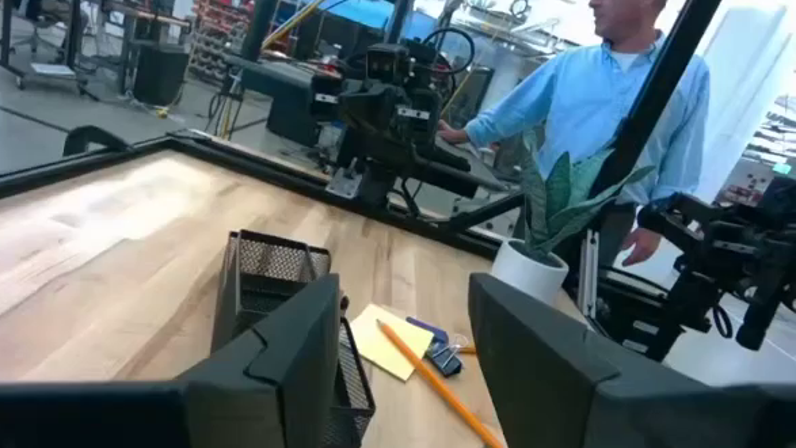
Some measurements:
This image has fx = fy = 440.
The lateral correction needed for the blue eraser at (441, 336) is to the right.
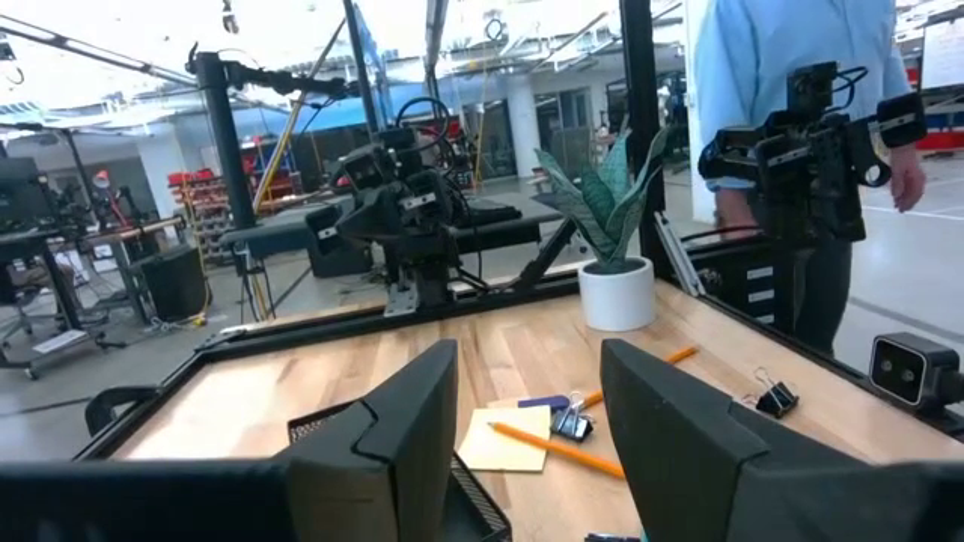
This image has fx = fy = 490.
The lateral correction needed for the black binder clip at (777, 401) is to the right.
